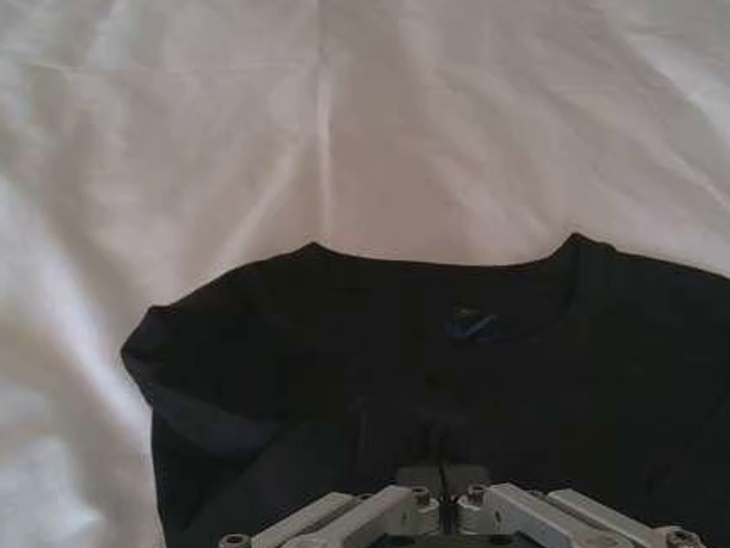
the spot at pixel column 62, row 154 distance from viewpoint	48.5 cm
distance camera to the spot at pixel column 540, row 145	56.8 cm
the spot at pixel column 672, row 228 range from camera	49.3 cm
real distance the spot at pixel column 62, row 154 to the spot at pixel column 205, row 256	15.5 cm
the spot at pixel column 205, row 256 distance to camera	41.0 cm
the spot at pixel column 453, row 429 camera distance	32.5 cm
